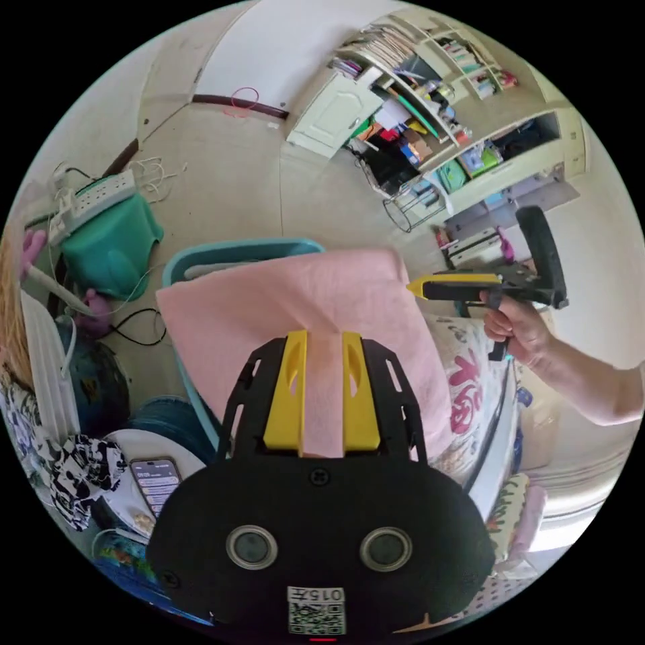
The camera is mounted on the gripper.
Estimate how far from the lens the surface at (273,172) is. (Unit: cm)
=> Somewhere near 107.0cm.
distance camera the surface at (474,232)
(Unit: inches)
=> It's 73.8in away.
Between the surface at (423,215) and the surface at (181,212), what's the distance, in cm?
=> It's about 278.4cm.
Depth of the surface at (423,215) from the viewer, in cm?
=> Somewhere near 216.4cm.
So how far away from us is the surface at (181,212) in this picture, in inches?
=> It's roughly 27.0in from the lens.
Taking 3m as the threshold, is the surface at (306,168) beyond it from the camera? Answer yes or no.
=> no
